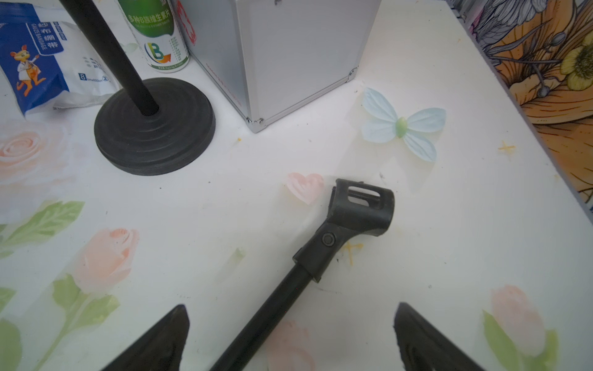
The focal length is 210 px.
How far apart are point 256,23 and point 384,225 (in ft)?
0.541

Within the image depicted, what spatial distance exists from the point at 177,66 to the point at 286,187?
0.644 feet

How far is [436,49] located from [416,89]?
0.317 feet

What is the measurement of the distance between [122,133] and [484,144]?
1.213 ft

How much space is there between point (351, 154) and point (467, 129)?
0.481ft

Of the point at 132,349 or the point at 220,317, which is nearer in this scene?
the point at 132,349

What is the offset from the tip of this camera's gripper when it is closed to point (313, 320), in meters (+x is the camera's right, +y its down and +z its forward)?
(0.016, 0.034, 0.055)

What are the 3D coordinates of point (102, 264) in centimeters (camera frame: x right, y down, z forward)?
(-14.3, 4.9, 15.7)

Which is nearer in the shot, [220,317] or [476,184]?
[220,317]

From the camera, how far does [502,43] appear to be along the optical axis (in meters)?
0.350

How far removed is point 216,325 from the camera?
14.5 centimetres

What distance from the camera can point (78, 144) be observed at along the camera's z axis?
0.199 m

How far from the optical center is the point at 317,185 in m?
0.195

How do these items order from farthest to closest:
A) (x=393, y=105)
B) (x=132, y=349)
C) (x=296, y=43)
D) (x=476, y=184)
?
(x=393, y=105), (x=476, y=184), (x=296, y=43), (x=132, y=349)

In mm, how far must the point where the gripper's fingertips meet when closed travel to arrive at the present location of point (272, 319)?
49

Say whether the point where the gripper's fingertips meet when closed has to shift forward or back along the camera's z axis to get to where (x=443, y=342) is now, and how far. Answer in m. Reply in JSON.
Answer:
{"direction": "back", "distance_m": 0.026}

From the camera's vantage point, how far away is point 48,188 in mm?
178

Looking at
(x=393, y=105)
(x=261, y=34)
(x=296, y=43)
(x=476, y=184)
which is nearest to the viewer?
(x=261, y=34)

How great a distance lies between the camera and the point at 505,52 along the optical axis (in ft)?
1.134

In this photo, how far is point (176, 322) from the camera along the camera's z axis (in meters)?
0.084

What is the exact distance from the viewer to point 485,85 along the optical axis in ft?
0.893

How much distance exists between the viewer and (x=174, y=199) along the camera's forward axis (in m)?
0.182

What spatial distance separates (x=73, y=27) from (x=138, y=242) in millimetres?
238

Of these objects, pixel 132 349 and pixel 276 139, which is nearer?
pixel 132 349

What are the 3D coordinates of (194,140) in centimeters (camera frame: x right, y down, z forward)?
(-9.1, -4.7, 19.6)

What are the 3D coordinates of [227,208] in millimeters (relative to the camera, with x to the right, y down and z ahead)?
(-55, 12, 181)

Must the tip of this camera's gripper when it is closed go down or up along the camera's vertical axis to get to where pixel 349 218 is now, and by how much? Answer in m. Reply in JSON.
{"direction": "up", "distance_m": 0.033}
